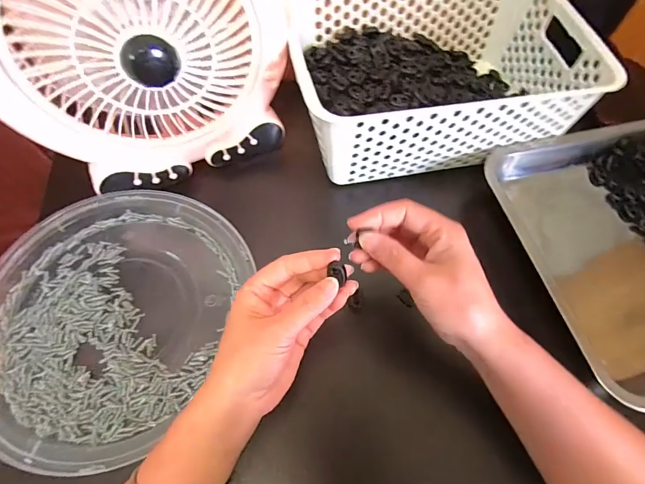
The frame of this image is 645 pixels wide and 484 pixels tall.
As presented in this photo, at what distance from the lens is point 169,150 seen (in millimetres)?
391

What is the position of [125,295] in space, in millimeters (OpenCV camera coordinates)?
(-180, 49, 346)

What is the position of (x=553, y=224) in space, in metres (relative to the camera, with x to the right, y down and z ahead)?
(0.256, -0.019, 0.382)

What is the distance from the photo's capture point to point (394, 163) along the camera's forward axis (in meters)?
0.38

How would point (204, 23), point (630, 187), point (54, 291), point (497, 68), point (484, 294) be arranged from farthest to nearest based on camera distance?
point (497, 68)
point (630, 187)
point (54, 291)
point (204, 23)
point (484, 294)

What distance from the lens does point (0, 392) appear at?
1.024ft

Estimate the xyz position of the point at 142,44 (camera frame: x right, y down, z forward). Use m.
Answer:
(-0.144, -0.159, 0.302)

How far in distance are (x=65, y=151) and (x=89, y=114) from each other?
0.05 meters

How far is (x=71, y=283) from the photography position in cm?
35.1

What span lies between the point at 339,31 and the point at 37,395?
1.610 feet

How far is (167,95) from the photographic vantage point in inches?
13.43

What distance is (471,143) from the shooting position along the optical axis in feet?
1.23

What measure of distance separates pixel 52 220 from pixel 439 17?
512 millimetres

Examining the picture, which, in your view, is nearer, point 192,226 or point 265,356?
point 265,356

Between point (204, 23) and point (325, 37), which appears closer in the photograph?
point (204, 23)

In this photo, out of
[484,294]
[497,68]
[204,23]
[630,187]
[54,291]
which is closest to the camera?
[484,294]

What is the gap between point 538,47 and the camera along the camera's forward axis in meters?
0.45

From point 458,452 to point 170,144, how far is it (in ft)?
1.56

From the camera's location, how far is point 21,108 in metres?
0.32

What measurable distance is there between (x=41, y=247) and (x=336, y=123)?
0.31 metres

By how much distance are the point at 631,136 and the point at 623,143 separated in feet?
0.03

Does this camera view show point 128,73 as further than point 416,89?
No

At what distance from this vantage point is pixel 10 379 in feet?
1.03
